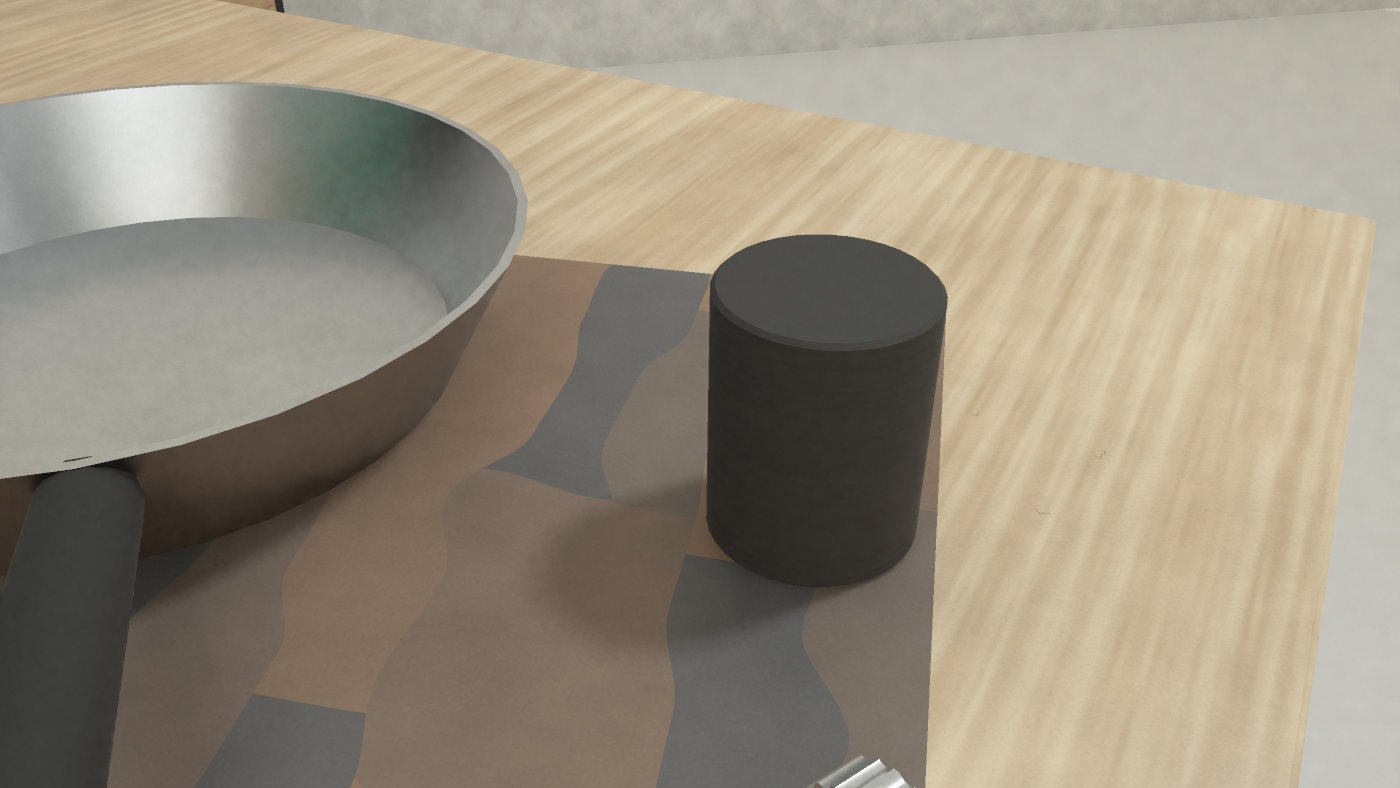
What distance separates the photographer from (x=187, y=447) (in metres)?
0.265

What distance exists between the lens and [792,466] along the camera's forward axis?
274mm

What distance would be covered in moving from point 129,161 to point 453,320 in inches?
8.17

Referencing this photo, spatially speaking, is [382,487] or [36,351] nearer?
[382,487]

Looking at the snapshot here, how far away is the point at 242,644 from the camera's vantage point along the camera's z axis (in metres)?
0.276

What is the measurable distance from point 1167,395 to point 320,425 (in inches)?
9.40

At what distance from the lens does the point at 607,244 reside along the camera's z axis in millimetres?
443

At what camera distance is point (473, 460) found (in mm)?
334

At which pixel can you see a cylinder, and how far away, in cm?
(820, 405), 26.4 cm

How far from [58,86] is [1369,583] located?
1.681 m

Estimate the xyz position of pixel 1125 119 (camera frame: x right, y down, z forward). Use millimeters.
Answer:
(1069, -690, 3111)

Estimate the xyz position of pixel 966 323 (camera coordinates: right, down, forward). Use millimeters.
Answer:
(86, -23, 399)

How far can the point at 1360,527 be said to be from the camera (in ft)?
5.827

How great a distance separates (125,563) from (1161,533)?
238 mm

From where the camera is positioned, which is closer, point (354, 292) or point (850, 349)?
point (850, 349)

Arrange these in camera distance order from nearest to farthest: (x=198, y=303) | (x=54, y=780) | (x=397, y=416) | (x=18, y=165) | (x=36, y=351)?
(x=54, y=780) < (x=397, y=416) < (x=36, y=351) < (x=198, y=303) < (x=18, y=165)

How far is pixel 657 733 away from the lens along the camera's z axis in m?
0.256

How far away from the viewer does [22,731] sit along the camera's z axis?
17.6 centimetres
